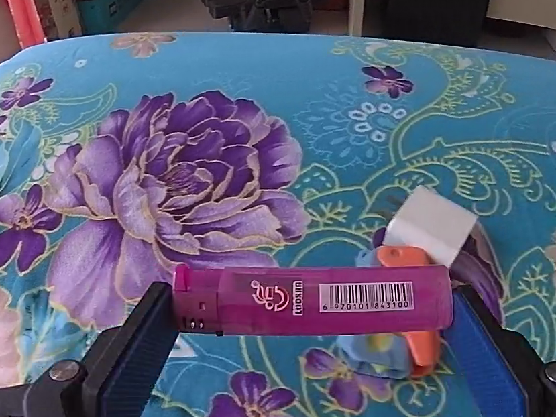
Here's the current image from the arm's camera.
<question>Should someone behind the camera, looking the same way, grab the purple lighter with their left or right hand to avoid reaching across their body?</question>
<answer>right</answer>
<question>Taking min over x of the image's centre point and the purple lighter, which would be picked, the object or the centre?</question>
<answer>the centre</answer>
